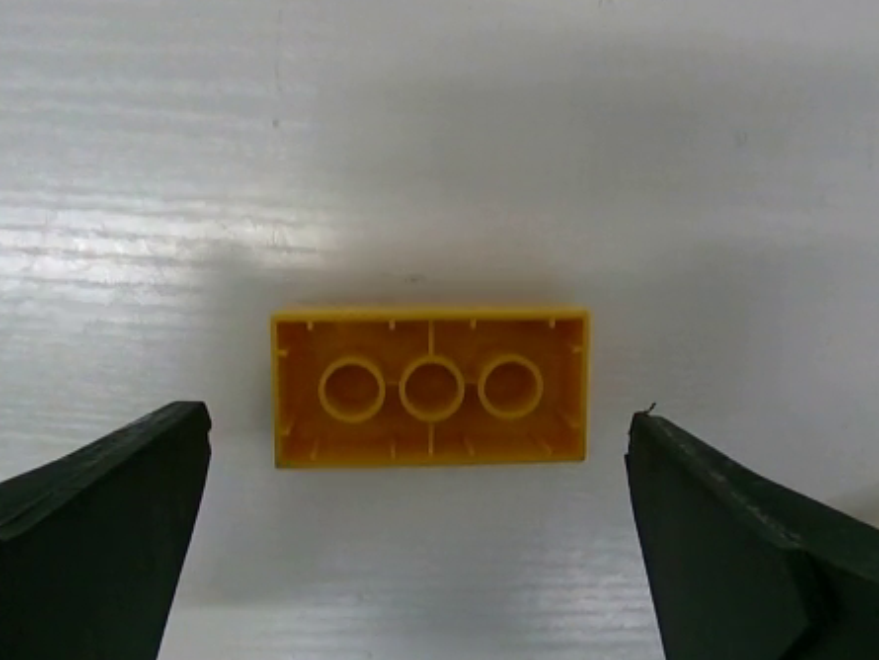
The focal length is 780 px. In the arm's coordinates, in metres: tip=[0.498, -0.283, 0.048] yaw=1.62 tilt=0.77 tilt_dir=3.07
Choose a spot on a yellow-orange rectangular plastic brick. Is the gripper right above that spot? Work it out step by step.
Yellow-orange rectangular plastic brick: at (431, 386)
Spot straight below the gripper: (409, 417)
Error right in the image ≈ 0.004 m
Error up in the image ≈ 0.006 m
Image right, in the arm's axes = (cos(yaw), sin(yaw)) = (cos(1.62), sin(1.62)) = (-0.049, 0.999)
Image up, in the arm's axes = (-sin(yaw), cos(yaw)) = (-0.999, -0.049)
Move = error right × image right + error up × image up = 0.004 × (-0.049, 0.999) + 0.006 × (-0.999, -0.049) = (-0.006, 0.004) m
New position = tip + move = (0.498, -0.283) + (-0.006, 0.004) = (0.492, -0.279) m
Distance to move = √((-0.006)² + 0.004²) = 0.007 m
Lined up (within 0.02 m)? 0.007 < 0.02, so yes
